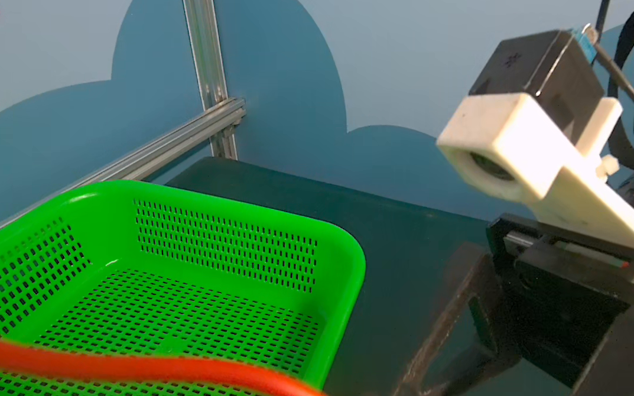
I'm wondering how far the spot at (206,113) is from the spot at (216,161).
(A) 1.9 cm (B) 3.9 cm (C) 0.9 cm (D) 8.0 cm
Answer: D
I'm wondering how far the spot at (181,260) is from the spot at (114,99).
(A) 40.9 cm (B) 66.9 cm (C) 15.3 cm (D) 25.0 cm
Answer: D
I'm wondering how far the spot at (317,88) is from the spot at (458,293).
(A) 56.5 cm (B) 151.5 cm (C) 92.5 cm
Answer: A
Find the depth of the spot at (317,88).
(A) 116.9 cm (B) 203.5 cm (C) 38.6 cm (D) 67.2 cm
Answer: D
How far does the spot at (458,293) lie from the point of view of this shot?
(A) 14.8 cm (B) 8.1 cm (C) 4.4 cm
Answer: A
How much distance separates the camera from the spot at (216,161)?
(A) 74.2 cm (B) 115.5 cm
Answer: A
